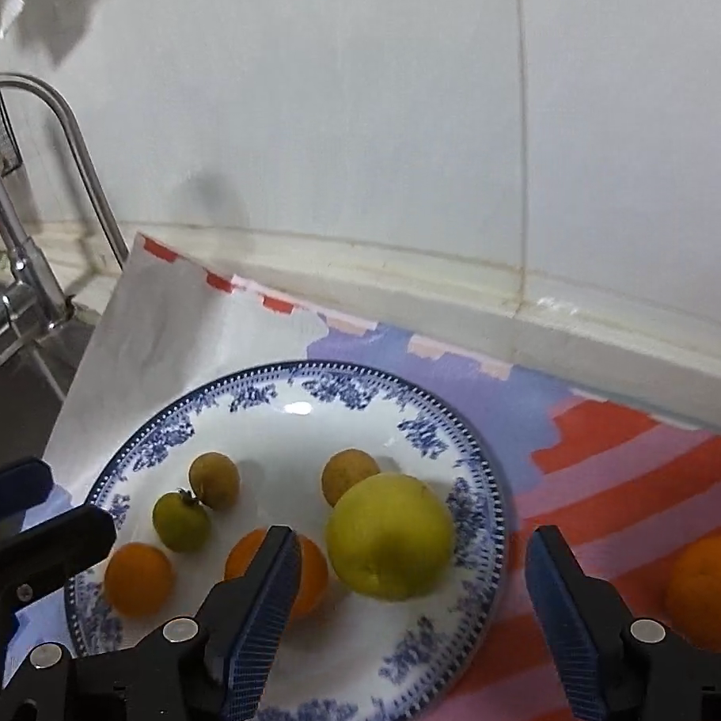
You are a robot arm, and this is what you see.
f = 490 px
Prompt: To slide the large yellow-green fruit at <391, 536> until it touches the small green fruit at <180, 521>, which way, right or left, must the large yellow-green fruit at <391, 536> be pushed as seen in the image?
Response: left

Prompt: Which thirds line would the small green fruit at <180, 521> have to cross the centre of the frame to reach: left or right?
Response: right

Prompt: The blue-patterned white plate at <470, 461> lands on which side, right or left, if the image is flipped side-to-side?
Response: left

